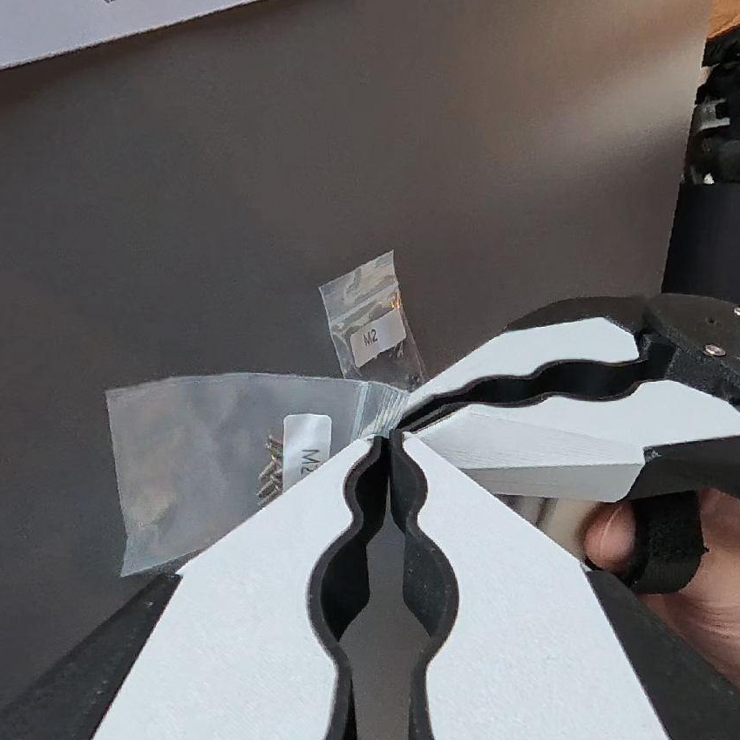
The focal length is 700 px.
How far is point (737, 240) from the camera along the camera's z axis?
70.9cm

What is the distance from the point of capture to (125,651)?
80 millimetres

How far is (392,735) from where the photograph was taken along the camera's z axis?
0.19 m

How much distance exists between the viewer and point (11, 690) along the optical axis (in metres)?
0.12
